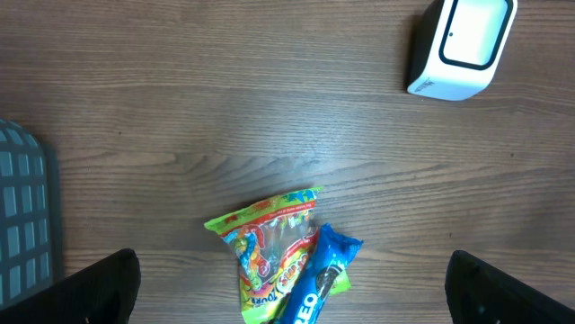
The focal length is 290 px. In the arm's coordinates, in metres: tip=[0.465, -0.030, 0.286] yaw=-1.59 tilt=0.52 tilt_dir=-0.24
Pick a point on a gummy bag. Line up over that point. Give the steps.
Gummy bag: at (268, 232)
Going straight down, the gripper lands at: (260, 201)
Gap right in the image: about 0.008 m
Gap up in the image: about -0.033 m
Image right, in the arm's axes = (cos(yaw), sin(yaw)) = (cos(-1.59), sin(-1.59)) = (-0.019, -1.000)
Image up, in the arm's axes = (-sin(yaw), cos(yaw)) = (1.000, -0.019)
Move = gap right * image right + gap up * image up = 0.008 * (-0.019, -1.000) + (-0.033) * (1.000, -0.019) = (-0.033, -0.007) m
Goal = tip + move = (0.465, -0.030) + (-0.033, -0.007) = (0.432, -0.037) m
Distance to move = sqrt((-0.033)^2 + (-0.007)^2) = 0.034 m
Lined up before moving (within 0.02 m)? 0.034 >= 0.02, so no
